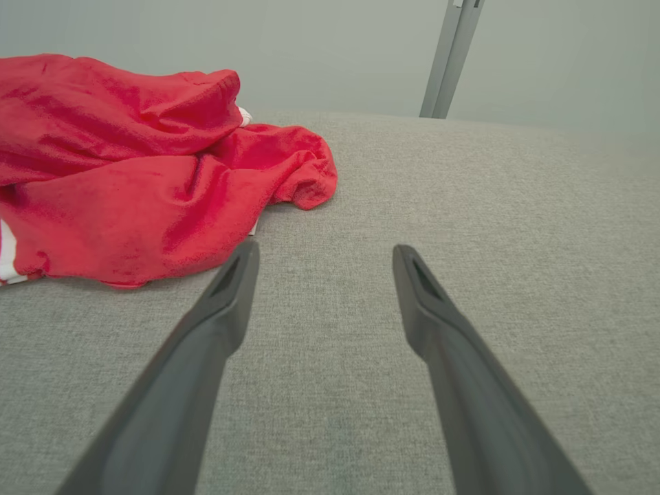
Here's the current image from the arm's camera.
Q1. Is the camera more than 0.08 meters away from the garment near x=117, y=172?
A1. Yes.

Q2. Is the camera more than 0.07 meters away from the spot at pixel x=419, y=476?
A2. Yes.

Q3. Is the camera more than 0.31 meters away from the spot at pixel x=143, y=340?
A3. No.

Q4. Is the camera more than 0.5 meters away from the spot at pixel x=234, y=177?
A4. No.

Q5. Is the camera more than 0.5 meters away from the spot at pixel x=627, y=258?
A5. No.

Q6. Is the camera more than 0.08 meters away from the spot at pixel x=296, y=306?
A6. Yes.

